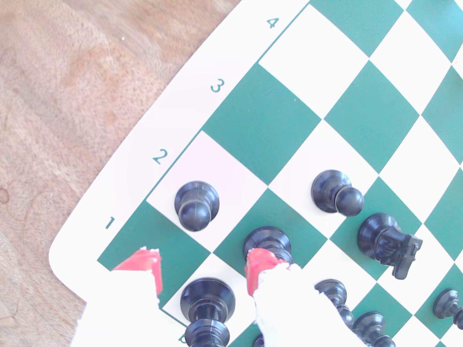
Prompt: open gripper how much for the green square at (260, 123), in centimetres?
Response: around 4 centimetres

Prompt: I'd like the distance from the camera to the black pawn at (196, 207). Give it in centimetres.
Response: around 14 centimetres

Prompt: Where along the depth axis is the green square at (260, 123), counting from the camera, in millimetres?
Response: around 164 millimetres

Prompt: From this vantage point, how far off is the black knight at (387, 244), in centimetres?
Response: around 15 centimetres

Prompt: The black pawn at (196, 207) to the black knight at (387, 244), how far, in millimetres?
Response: around 82 millimetres

